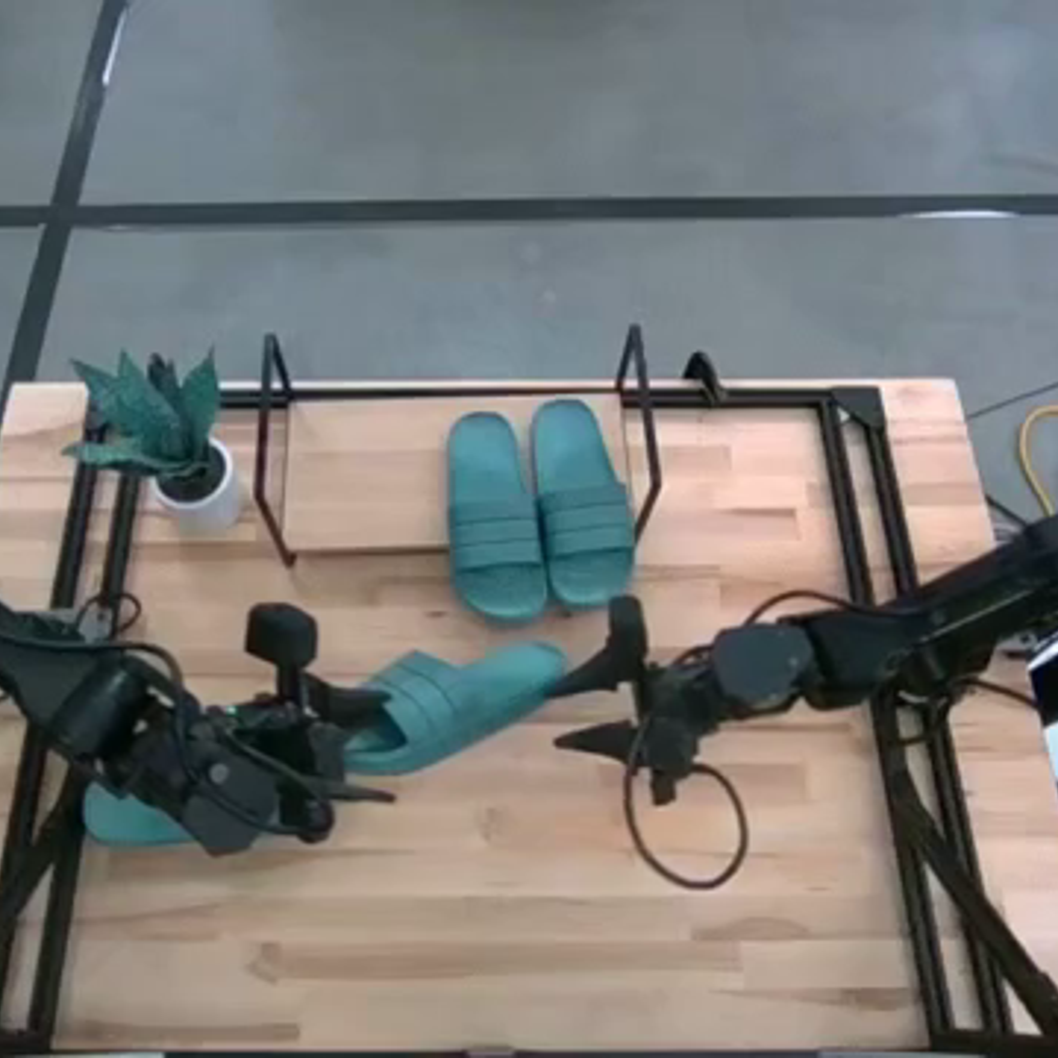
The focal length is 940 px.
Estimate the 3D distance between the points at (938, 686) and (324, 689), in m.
0.594
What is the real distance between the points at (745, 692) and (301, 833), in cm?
35.5
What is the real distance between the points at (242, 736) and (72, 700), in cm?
11.9
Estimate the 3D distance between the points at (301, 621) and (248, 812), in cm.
14.6
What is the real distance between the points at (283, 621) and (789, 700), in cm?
42.1
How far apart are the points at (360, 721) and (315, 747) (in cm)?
10.7
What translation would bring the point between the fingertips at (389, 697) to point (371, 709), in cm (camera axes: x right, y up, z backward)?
-1.3, -0.6, 1.9
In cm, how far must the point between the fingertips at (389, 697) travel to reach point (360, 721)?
3.7
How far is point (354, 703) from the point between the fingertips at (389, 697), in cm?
4.2
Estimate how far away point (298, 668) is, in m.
0.692
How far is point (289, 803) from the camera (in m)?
0.726
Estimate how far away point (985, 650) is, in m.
0.874
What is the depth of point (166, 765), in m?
0.589
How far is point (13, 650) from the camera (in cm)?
62.8
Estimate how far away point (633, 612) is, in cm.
78.1
